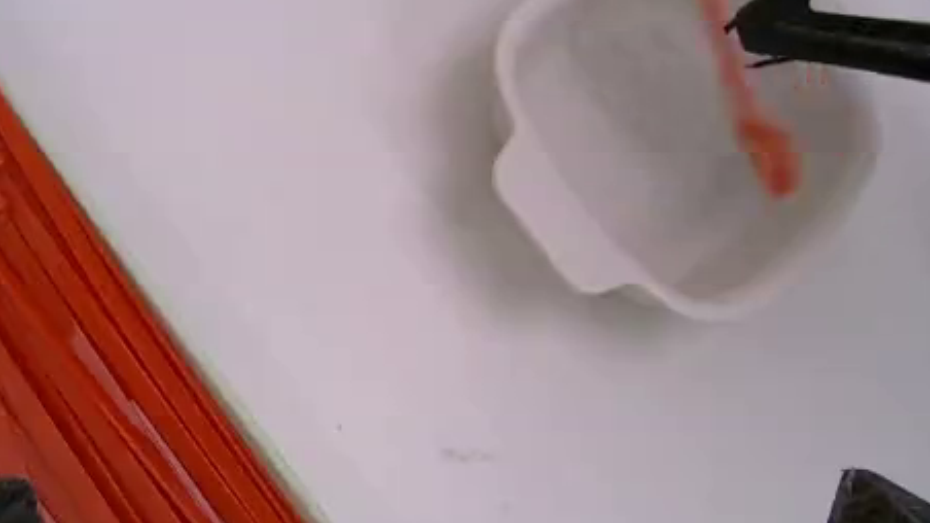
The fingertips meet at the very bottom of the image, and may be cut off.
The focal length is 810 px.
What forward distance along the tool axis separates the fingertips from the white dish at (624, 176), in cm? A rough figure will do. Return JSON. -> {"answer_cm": 25}
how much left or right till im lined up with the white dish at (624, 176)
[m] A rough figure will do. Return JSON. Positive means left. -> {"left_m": -0.08}
